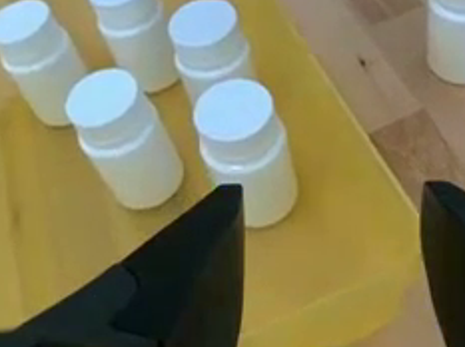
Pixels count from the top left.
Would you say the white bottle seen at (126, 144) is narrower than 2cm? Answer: No.
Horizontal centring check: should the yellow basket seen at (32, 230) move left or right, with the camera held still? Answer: Right.
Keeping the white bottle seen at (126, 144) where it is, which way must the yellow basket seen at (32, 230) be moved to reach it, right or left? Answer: Right.
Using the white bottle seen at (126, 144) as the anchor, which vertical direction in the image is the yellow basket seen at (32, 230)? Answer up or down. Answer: Down.
